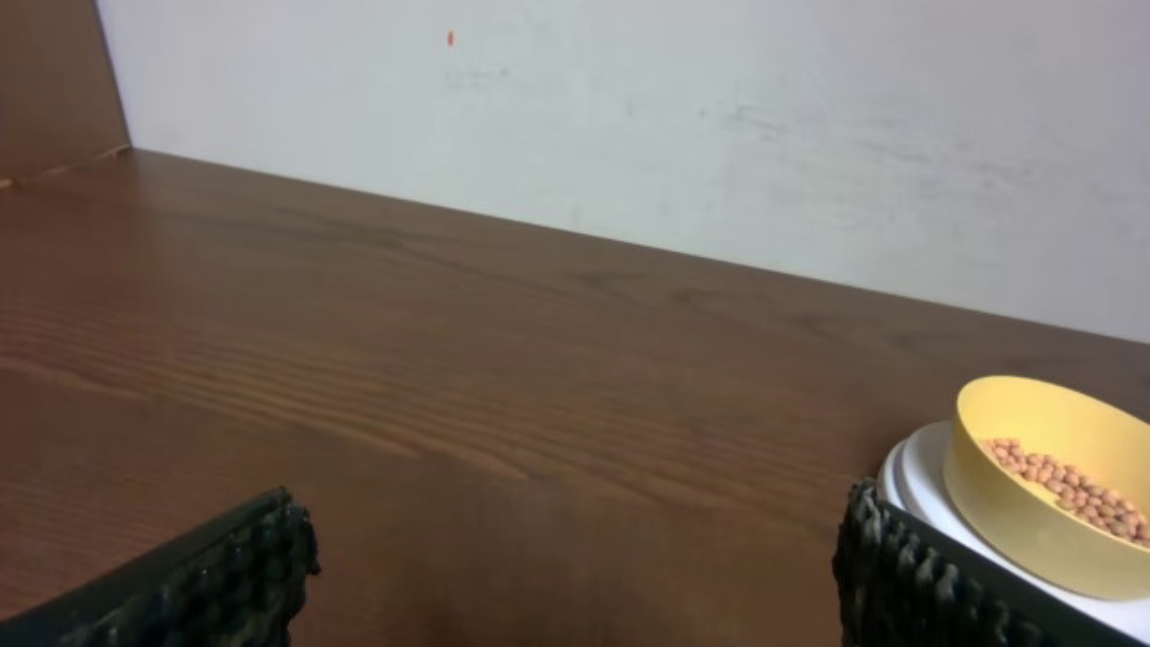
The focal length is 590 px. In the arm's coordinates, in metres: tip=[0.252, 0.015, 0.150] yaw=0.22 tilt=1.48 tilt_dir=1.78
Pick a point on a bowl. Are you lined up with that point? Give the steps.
Bowl: at (1064, 423)
Spot straight below the gripper: below the picture
Error right in the picture ≈ 0.286 m
Error up in the picture ≈ 0.185 m
Picture right, in the arm's axes = (cos(yaw), sin(yaw)) = (cos(0.22), sin(0.22)) = (0.976, 0.218)
Picture up, in the arm's axes = (-sin(yaw), cos(yaw)) = (-0.218, 0.976)
Move = error right * picture right + error up * picture up = 0.286 * (0.976, 0.218) + 0.185 * (-0.218, 0.976) = (0.239, 0.243) m
Target = tip + move = (0.252, 0.015) + (0.239, 0.243) = (0.491, 0.258) m
Length of the move = sqrt(0.239^2 + 0.243^2) = 0.341 m
Lined up (within 0.02 m)? 0.341 >= 0.02, so no
